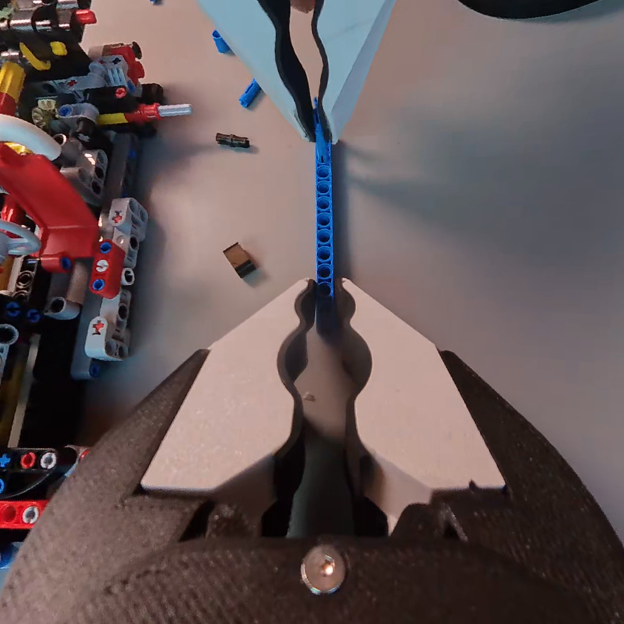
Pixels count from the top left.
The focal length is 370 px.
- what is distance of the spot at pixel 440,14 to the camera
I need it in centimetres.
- I'd say 19.4 centimetres.
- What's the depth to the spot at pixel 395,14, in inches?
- It's roughly 7.8 inches from the lens.
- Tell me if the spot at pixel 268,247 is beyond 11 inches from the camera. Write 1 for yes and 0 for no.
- 0
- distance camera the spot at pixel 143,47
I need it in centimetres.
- Approximately 21.6 centimetres.
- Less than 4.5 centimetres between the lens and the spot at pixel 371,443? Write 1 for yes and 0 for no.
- 0
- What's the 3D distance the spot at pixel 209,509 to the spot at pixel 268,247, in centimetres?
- Approximately 12.2 centimetres.
